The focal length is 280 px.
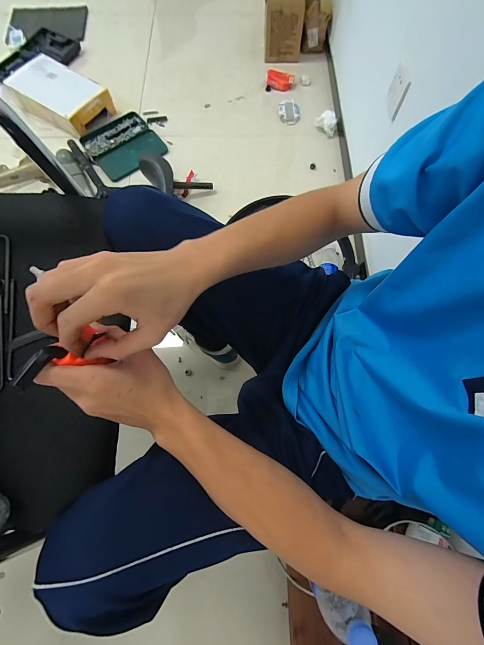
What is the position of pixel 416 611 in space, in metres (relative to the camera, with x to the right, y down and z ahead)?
(0.133, 0.222, 0.187)

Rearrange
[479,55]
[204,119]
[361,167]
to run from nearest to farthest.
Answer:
[479,55] < [361,167] < [204,119]

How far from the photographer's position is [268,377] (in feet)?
1.48

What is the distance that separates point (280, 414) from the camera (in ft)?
1.30

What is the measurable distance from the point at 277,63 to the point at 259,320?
1.31 metres

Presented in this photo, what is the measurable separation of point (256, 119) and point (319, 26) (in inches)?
18.10

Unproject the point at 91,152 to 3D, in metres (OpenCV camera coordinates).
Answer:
(-0.549, -0.613, 1.107)

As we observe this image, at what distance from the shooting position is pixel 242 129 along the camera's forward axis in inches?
45.85

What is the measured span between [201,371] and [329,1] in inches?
59.26

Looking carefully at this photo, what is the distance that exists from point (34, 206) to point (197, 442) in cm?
44.8

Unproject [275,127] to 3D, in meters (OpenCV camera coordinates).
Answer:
(0.138, -0.748, 1.140)

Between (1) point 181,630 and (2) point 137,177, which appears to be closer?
(1) point 181,630

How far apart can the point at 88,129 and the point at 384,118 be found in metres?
1.05

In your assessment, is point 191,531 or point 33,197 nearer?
point 191,531

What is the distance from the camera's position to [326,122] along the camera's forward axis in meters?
1.07

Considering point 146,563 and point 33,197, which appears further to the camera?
point 33,197

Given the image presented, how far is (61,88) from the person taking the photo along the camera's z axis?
1.20 meters

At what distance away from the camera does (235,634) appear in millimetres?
575

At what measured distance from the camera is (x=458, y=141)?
0.21 meters

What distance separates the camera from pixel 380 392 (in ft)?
1.09

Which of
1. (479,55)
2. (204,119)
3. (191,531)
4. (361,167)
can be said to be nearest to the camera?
(191,531)

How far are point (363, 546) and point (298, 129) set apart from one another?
130.0 centimetres

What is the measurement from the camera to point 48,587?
221 mm
